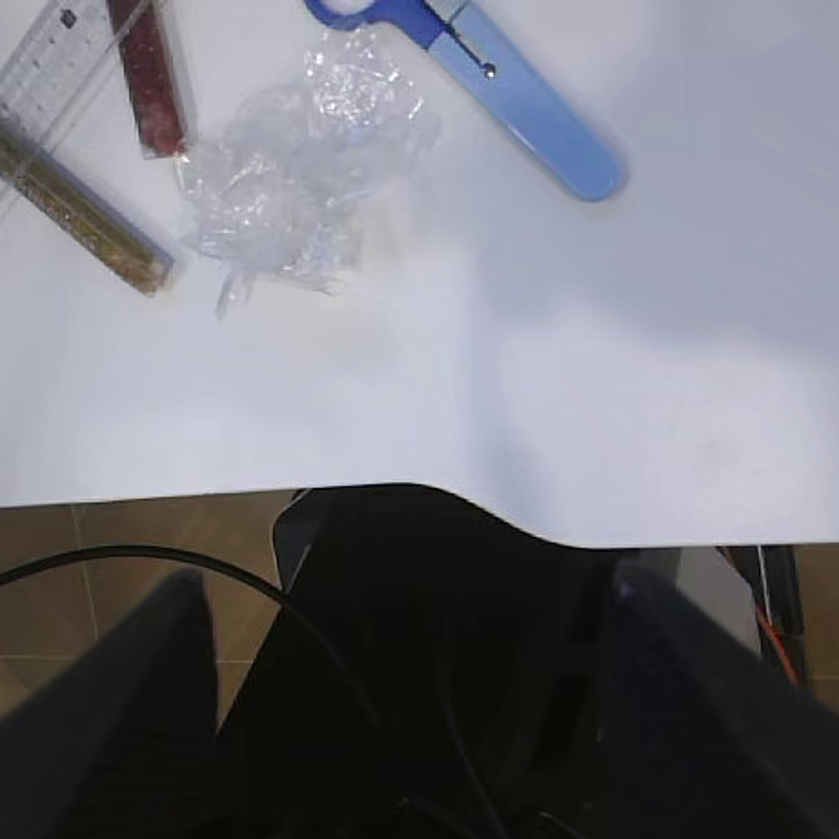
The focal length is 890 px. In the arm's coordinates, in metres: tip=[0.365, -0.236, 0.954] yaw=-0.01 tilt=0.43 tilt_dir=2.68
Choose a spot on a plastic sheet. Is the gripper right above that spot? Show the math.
Plastic sheet: pixel (301, 164)
Where the gripper would land: (598, 360)
Error right in the picture ≈ -0.101 m
Error up in the picture ≈ 0.059 m
Picture right, in the arm's axes = (cos(yaw), sin(yaw)) = (cos(-0.01), sin(-0.01)) = (1.000, -0.010)
Picture up, in the arm's axes = (-sin(yaw), cos(yaw)) = (0.010, 1.000)
Move = error right × picture right + error up × picture up = -0.101 × (1.000, -0.010) + 0.059 × (0.010, 1.000) = (-0.100, 0.060) m
Target = tip + move = (0.365, -0.236) + (-0.100, 0.060) = (0.265, -0.176) m
Distance to move = √((-0.100)² + 0.060²) = 0.117 m
Lined up (within 0.02 m)? 0.117 ≥ 0.02, so no
